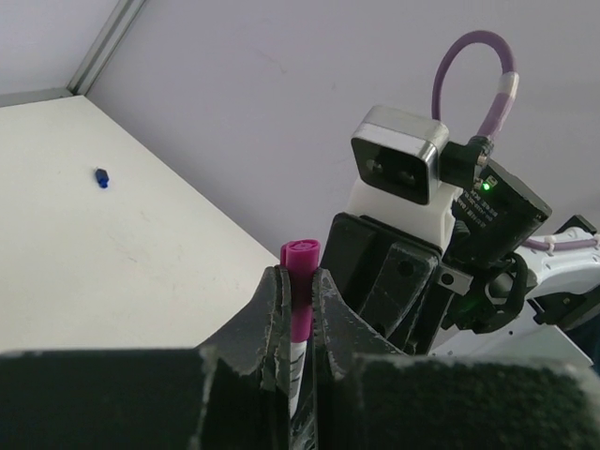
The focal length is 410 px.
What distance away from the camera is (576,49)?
67.7 cm

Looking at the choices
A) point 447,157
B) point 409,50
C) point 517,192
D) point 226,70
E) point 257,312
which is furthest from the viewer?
point 226,70

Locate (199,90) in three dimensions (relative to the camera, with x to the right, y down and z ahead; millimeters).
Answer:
(-197, -263, 801)

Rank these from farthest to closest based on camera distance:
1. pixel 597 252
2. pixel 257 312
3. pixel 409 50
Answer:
pixel 409 50, pixel 597 252, pixel 257 312

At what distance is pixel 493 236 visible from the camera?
251 mm

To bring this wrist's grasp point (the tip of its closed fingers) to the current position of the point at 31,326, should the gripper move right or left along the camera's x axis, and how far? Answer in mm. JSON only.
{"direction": "left", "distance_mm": 266}

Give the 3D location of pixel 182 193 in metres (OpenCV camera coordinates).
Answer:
(-0.224, -0.060, 0.780)

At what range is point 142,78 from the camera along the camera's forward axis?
2.632 ft

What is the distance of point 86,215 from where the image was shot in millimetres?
564

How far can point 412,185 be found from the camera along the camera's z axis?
19.7 centimetres

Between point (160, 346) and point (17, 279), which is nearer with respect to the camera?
point (17, 279)

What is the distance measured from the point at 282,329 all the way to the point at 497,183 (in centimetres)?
20.1

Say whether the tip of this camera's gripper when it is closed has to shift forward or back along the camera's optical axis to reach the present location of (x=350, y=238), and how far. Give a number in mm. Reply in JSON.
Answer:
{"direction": "forward", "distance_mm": 58}

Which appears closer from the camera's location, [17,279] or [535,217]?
[535,217]

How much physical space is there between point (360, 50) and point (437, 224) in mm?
626

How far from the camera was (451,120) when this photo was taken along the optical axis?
2.460 feet

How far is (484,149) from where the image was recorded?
188 millimetres

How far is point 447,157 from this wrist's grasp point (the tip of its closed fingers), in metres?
0.09

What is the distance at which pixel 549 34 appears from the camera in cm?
67.6

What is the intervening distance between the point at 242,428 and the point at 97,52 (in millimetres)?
893

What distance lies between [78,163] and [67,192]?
0.266ft

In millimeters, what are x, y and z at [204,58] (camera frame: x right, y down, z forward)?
(-181, -316, 778)

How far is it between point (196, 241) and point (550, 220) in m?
0.68

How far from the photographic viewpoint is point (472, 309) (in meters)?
0.30

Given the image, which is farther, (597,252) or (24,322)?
(597,252)

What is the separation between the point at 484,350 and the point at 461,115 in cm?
42.5

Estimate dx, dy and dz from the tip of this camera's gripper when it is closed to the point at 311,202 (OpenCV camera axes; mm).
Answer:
(23, -68, 711)
